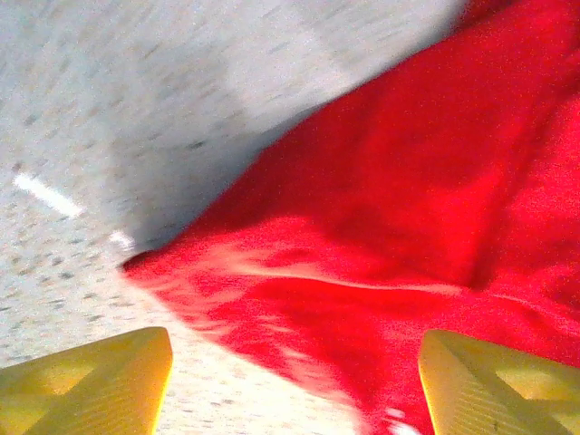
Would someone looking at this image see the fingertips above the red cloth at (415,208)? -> no
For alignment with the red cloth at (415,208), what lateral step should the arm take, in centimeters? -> right by 5.4 cm
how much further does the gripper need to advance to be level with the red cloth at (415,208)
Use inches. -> 3.1 in
